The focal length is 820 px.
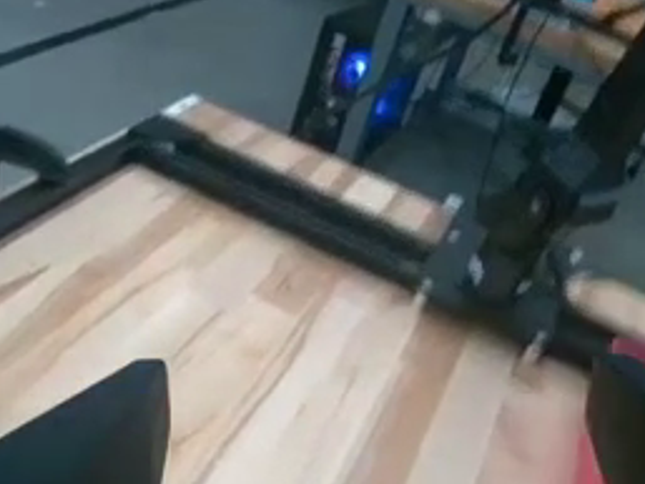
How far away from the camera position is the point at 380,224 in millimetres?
808

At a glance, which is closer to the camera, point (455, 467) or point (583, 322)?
point (455, 467)

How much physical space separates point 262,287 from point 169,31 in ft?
10.813

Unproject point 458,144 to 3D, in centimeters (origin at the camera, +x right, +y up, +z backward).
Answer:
(48.5, 35.0, -292.9)

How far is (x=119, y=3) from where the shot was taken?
3.910m

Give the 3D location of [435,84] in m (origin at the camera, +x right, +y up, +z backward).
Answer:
(0.426, 0.597, -3.088)

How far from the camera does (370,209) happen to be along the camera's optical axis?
84.8 centimetres

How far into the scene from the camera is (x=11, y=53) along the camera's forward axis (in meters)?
3.096

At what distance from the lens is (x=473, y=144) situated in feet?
9.767

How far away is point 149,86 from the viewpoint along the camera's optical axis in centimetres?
319.4

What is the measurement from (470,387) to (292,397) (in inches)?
6.29

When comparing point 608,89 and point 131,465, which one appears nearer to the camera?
point 131,465

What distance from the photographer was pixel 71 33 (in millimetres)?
3423

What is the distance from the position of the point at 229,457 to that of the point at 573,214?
0.331 metres

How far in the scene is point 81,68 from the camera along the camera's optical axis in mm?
3154

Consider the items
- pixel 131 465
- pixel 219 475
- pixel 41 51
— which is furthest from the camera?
pixel 41 51

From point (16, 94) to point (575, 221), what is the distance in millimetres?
2581

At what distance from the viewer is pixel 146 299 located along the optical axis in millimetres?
637

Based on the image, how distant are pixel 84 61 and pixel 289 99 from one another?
85.8cm

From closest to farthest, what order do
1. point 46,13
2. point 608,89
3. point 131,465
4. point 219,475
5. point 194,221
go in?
point 131,465 < point 219,475 < point 608,89 < point 194,221 < point 46,13

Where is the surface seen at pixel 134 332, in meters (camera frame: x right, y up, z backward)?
(-0.139, -0.067, -0.600)

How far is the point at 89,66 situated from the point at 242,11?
1326 mm

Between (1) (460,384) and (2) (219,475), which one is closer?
(2) (219,475)
